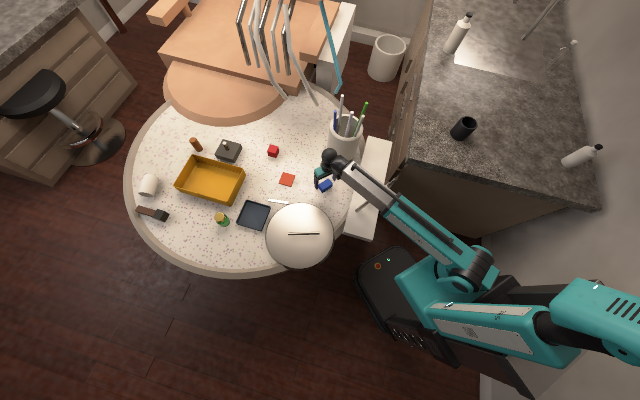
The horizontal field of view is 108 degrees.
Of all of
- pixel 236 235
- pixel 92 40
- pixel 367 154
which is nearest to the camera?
pixel 236 235

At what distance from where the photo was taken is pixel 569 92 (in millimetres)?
1564

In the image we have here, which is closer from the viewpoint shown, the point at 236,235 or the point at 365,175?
the point at 365,175

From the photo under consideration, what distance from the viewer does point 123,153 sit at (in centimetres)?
229.9

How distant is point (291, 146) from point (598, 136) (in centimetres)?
183.1

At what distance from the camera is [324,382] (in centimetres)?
167.0

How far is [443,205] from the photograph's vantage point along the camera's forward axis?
1751 mm

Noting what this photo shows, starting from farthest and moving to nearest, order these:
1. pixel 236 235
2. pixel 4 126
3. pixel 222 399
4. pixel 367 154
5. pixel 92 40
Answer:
pixel 92 40
pixel 4 126
pixel 222 399
pixel 367 154
pixel 236 235

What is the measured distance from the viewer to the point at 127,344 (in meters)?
1.70

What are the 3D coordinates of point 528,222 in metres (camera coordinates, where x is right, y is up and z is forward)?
(1.511, -0.163, 1.691)

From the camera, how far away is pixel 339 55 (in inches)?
67.70

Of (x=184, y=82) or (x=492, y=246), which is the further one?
(x=492, y=246)

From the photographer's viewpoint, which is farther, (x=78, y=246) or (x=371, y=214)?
(x=78, y=246)

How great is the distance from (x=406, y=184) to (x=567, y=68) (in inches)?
55.75

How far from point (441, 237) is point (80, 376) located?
248.6 centimetres

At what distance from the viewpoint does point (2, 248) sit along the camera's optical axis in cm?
190.6

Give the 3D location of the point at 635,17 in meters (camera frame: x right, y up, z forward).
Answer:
(1.840, 1.064, 1.361)

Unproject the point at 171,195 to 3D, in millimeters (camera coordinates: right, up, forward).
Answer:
(-847, 26, 1331)

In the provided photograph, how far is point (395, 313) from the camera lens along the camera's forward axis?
162.0cm

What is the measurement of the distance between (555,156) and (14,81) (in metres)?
3.65

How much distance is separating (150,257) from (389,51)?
331.0cm

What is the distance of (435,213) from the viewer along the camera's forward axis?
1.90 metres

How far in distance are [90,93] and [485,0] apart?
359.1 centimetres
